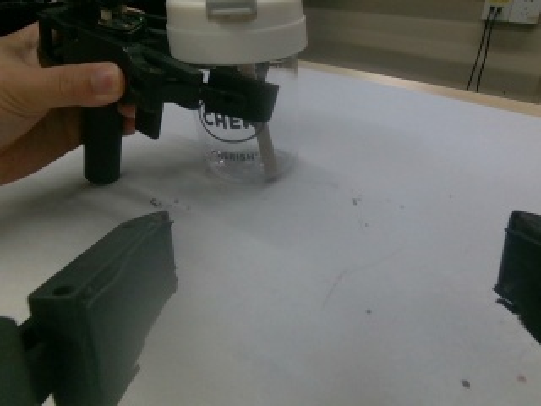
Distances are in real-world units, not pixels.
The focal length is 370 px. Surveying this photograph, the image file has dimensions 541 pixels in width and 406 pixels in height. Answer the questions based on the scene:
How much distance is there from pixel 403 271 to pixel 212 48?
0.152 meters

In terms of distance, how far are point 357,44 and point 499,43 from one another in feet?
1.731

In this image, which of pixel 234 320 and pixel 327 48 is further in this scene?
pixel 327 48

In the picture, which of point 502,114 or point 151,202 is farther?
point 502,114

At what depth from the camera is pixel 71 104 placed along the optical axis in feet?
0.641

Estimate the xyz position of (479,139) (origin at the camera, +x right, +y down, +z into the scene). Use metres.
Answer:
(0.176, -0.053, 0.294)

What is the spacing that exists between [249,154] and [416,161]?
12.7cm

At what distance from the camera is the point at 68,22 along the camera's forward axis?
0.196 meters

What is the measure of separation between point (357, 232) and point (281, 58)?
0.108m

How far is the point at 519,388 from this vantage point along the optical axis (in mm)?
128

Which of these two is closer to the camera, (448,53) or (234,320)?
(234,320)

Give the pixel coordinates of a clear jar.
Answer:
(244, 127)

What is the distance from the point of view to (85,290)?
0.064 metres

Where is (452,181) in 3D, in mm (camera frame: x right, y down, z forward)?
(126, -15, 245)

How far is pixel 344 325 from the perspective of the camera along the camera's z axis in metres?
0.159

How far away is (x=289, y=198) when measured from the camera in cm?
24.1

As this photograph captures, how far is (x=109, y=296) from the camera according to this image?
0.068 m

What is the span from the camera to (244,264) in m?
0.195
